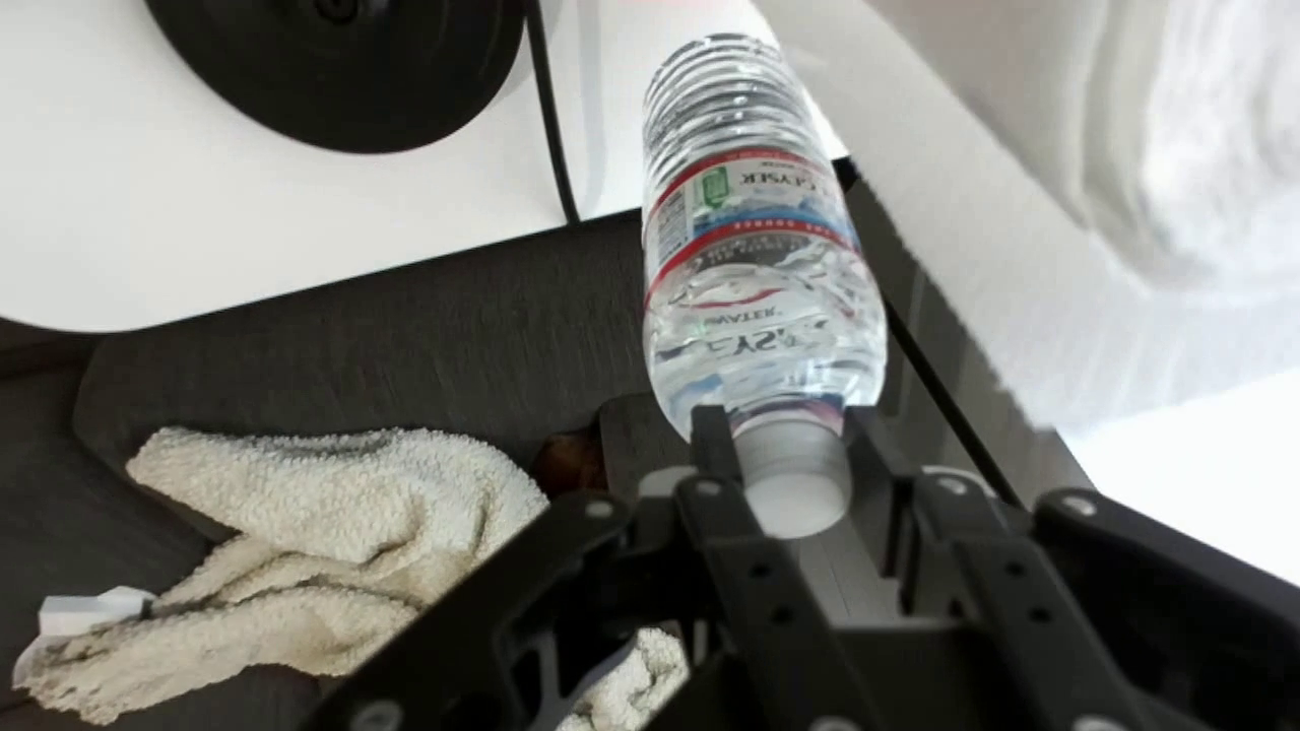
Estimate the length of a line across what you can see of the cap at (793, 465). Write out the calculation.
Real size ≈ 2.5 cm
Edges: (784, 420), (808, 535)
Size in the image = √((808 - 784)² + (535 - 420)²) = 117 px
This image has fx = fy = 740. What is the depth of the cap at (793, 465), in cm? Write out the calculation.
Depth = focal length · real size / size in the image = 740 · 2.5 / 117 = 15.8 cm
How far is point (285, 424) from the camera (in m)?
0.884
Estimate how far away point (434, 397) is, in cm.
90.9
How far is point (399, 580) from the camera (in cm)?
101.2
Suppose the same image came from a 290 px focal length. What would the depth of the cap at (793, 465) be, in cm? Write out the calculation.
Depth = focal length · real size / size in the image = 290 · 2.5 / 117 = 6.2 cm
